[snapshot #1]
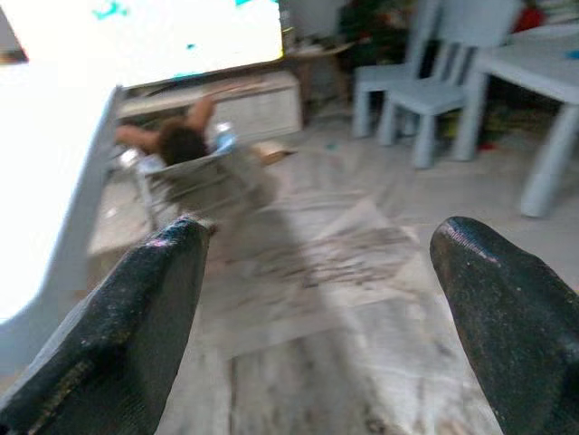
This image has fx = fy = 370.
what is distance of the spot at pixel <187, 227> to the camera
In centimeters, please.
approx. 9.0cm

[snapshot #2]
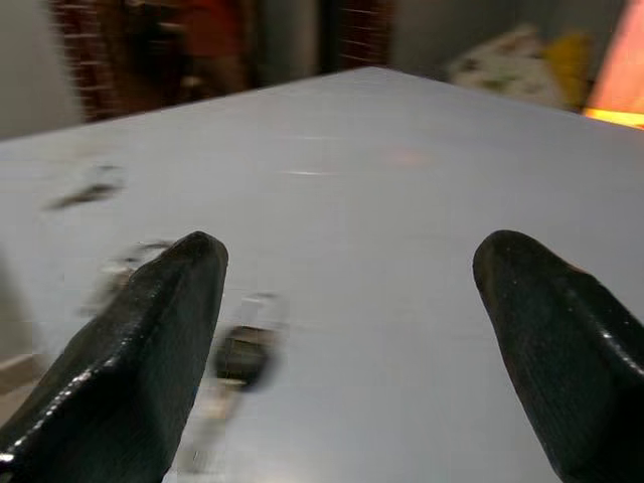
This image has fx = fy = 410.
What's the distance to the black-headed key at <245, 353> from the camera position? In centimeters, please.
approx. 22.4cm

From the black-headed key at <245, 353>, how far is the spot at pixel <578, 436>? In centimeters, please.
approx. 18.2cm

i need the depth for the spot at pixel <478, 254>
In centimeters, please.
approx. 10.3cm

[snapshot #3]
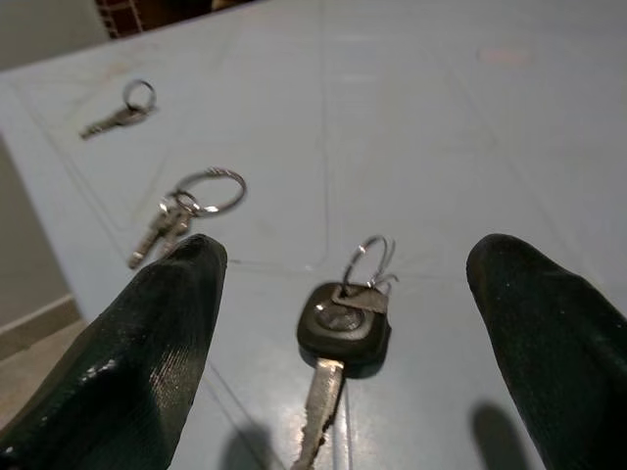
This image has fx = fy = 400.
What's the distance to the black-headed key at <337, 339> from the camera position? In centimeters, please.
approx. 14.7cm

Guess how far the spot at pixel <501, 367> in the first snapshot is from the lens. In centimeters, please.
approx. 7.1cm

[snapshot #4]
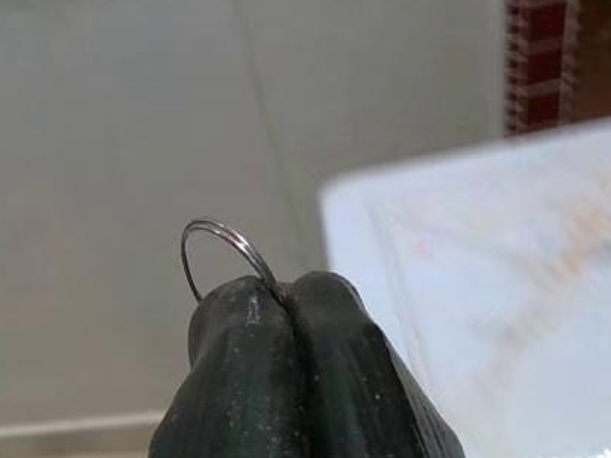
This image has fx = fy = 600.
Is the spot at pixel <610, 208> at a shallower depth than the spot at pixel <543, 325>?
no

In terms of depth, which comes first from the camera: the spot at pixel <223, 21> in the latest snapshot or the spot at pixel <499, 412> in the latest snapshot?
the spot at pixel <499, 412> in the latest snapshot

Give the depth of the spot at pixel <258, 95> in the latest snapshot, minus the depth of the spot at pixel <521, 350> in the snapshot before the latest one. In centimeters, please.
71.5cm

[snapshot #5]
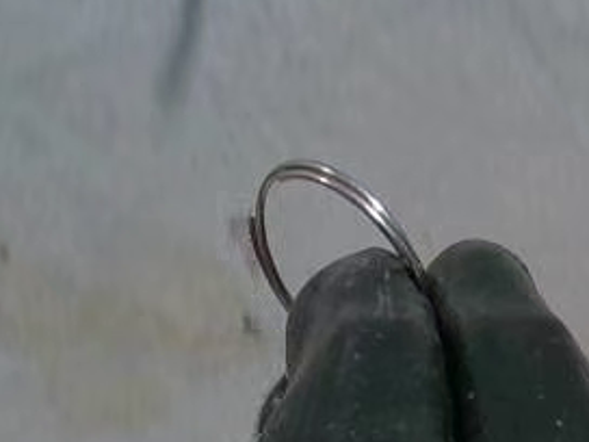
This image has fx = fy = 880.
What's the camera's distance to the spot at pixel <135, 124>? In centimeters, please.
approx. 18.3cm

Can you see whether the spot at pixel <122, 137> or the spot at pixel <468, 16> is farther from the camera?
the spot at pixel <122, 137>

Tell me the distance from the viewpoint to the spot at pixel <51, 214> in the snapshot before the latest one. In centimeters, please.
approx. 85.3cm

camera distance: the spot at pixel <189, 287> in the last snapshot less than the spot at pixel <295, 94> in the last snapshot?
no

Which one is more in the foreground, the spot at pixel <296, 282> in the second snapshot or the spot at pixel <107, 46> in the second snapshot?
the spot at pixel <296, 282> in the second snapshot

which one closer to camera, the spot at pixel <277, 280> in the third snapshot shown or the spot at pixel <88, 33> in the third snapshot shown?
the spot at pixel <277, 280> in the third snapshot shown

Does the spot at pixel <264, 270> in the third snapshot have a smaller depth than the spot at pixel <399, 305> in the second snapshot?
yes

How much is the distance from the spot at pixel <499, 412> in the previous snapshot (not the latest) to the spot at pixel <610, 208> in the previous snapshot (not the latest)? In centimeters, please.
approx. 15.1cm

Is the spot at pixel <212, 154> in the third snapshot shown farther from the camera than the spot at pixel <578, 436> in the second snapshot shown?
yes

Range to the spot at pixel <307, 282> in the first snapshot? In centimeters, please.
approx. 114.0cm

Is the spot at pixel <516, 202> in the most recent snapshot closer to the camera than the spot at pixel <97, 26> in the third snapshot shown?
yes

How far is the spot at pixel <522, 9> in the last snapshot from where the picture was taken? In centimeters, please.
approx. 14.5cm

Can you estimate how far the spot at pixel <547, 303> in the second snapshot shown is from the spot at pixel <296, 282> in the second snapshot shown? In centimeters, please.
approx. 21.7cm

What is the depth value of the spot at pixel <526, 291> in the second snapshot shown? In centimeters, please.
approx. 7.9cm

